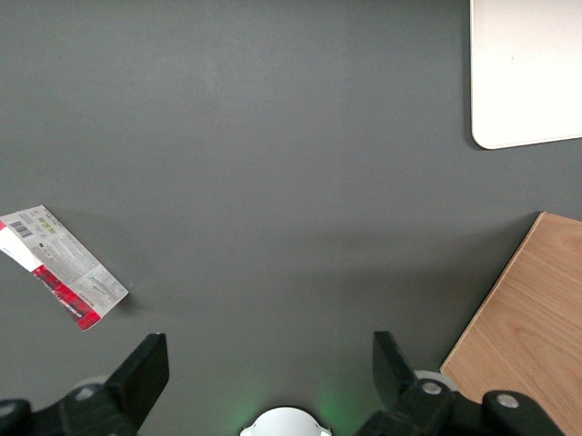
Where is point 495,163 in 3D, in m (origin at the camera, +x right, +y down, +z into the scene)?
(0.337, -0.100, 0.587)

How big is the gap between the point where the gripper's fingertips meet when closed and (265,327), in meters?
0.531

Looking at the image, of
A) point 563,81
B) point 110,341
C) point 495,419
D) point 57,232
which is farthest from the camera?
point 110,341

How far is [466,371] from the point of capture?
1.989 ft

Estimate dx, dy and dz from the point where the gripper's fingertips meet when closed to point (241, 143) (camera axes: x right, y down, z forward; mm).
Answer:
(-74, -185, 421)

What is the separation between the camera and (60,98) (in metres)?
0.568

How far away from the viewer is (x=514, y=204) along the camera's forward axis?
60.5cm

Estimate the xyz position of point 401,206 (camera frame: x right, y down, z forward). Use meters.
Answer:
(0.186, -0.028, 0.608)

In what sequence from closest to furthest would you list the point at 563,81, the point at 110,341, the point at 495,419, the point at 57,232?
the point at 495,419, the point at 563,81, the point at 57,232, the point at 110,341

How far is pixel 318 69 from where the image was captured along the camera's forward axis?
0.554 meters

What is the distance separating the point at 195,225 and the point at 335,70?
348mm

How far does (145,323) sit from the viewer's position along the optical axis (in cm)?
67.5

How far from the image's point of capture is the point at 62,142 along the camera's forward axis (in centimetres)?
58.6

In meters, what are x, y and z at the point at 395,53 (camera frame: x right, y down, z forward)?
(0.158, -0.265, 0.547)

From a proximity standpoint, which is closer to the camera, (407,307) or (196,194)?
(196,194)

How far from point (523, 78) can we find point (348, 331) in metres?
0.519

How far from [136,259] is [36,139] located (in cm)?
25.7

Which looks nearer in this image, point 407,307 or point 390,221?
point 390,221

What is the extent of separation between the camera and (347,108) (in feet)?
1.867

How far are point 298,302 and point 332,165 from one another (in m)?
0.258

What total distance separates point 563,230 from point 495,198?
0.354 feet

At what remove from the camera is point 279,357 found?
68.9 cm

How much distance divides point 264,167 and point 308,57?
0.612 feet

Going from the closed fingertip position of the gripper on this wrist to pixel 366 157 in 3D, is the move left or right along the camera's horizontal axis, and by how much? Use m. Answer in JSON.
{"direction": "right", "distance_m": 0.133}

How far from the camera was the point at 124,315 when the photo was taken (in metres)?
0.671

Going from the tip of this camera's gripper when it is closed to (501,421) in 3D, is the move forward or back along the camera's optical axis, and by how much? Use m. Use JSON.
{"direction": "back", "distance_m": 0.076}
